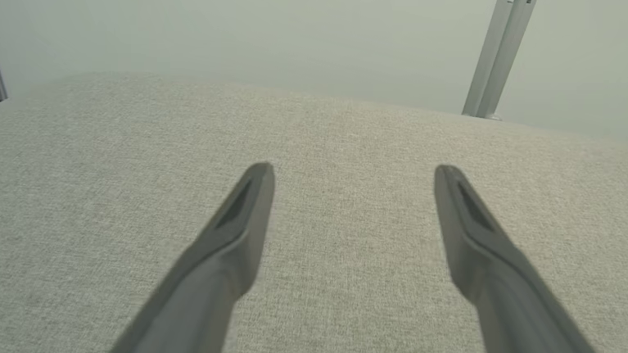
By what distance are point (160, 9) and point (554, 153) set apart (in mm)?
696

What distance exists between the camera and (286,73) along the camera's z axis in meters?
0.788

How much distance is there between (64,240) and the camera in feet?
0.839

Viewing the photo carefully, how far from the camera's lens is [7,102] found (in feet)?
1.391

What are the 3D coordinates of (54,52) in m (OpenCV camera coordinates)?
(-0.516, -0.249, 0.805)

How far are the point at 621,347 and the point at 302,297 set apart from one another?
0.190 meters

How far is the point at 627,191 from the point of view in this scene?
1.160ft

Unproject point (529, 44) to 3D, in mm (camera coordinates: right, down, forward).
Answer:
(409, -250, 716)

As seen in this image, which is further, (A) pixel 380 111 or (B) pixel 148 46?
(B) pixel 148 46

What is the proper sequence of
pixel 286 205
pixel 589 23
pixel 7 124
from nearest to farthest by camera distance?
pixel 286 205
pixel 7 124
pixel 589 23

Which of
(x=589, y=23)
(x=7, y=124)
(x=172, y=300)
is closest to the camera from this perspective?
(x=172, y=300)

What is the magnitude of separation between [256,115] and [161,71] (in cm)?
49.4

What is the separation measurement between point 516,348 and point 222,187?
0.263 metres

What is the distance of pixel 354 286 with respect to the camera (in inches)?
9.57

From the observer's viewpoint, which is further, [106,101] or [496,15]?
[496,15]

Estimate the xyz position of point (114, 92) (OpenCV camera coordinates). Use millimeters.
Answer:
(-215, -91, 438)

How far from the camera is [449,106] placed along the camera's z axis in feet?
2.605

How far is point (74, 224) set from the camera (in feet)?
0.877

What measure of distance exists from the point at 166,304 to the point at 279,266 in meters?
0.186

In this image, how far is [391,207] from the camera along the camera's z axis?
0.302 m

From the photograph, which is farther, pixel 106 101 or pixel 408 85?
pixel 408 85

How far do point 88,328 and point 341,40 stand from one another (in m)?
0.648

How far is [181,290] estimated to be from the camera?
71mm
